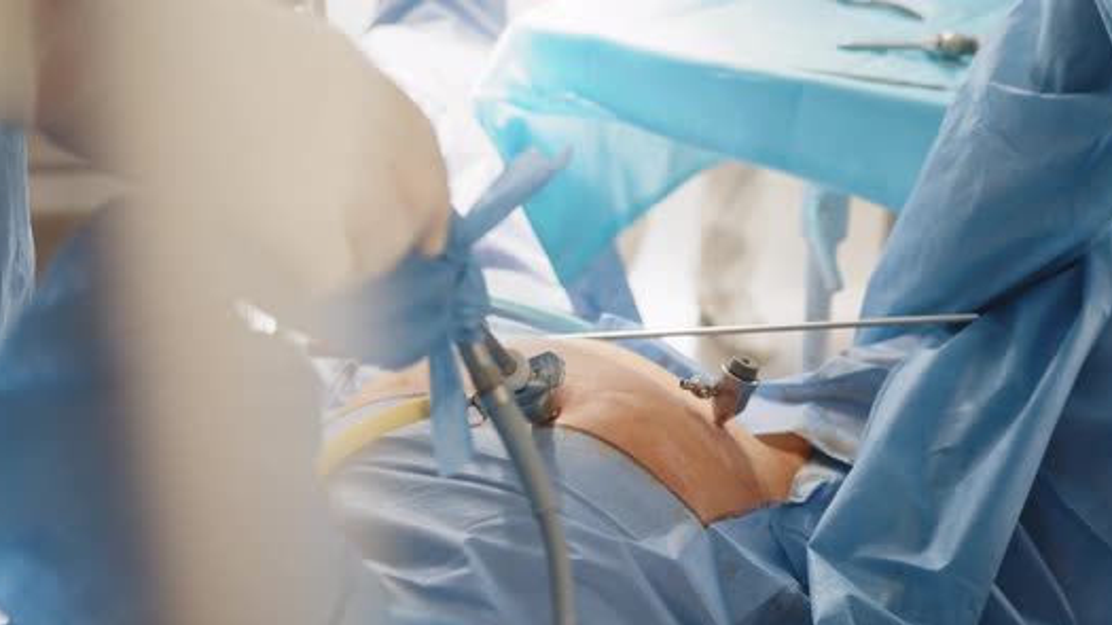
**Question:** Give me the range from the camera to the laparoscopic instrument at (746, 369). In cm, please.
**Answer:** Its depth is about 115.9 cm.

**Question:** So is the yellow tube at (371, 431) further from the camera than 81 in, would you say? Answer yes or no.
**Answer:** No.

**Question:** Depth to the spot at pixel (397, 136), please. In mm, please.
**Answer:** It's roughly 809 mm from the lens.

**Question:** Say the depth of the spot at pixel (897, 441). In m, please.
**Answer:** Maybe 1.146 m.

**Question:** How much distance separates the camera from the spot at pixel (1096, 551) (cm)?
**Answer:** Estimated at 112.7 cm.

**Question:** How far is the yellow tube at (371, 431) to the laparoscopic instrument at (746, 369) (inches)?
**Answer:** 11.0 in or so.

